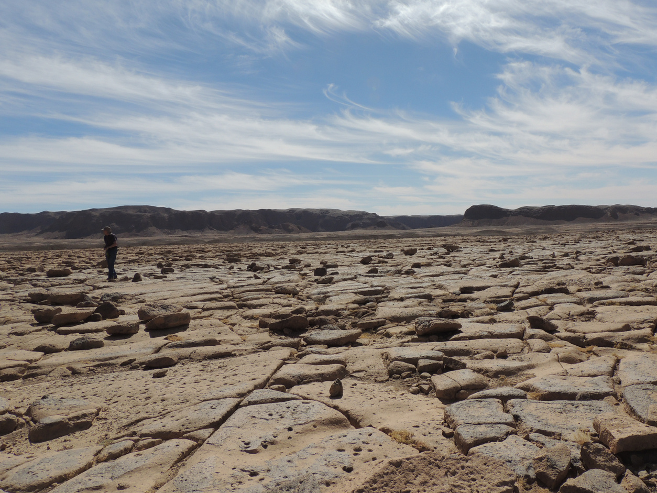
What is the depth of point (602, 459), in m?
2.520
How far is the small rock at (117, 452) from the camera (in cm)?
293.6
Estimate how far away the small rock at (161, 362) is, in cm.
477.3
